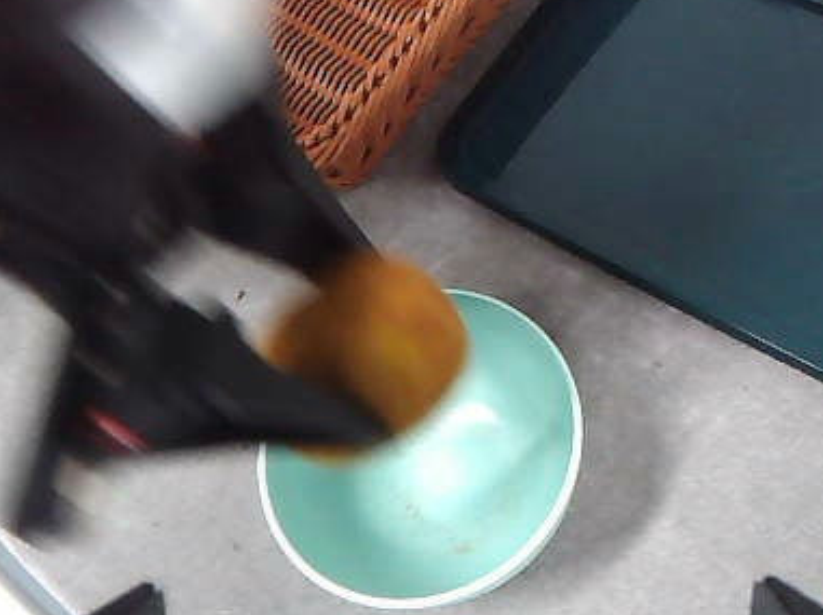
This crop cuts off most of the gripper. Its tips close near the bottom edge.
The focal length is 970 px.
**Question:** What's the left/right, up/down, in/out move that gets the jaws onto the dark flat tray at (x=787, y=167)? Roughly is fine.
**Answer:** right by 137 millimeters, up by 7 millimeters and forward by 308 millimeters

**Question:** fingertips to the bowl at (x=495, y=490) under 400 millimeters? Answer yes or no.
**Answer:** yes

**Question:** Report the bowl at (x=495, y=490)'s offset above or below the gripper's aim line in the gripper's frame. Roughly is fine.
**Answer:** down by 110 millimeters

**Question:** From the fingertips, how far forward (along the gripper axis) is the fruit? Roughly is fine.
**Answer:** 152 millimeters

